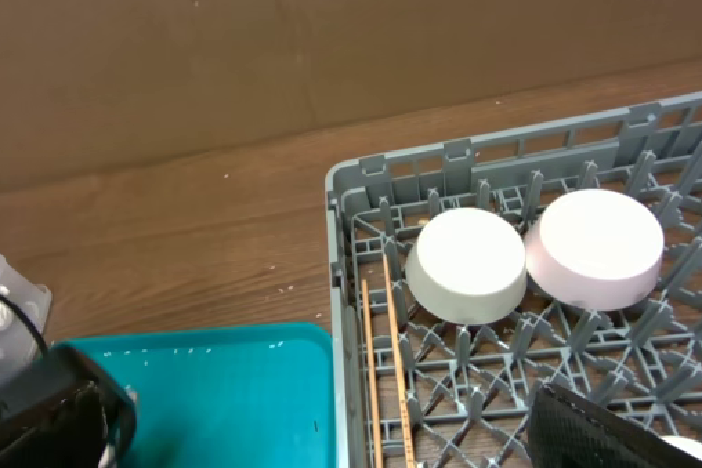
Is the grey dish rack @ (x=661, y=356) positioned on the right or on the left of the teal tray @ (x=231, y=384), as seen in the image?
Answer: Right
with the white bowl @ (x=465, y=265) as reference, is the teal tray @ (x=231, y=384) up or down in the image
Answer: Down
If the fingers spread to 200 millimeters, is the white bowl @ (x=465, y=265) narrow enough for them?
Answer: Yep
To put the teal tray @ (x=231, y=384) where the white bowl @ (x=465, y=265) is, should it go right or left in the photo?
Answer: Right
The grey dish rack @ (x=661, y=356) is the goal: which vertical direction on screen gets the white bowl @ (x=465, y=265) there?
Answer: Down
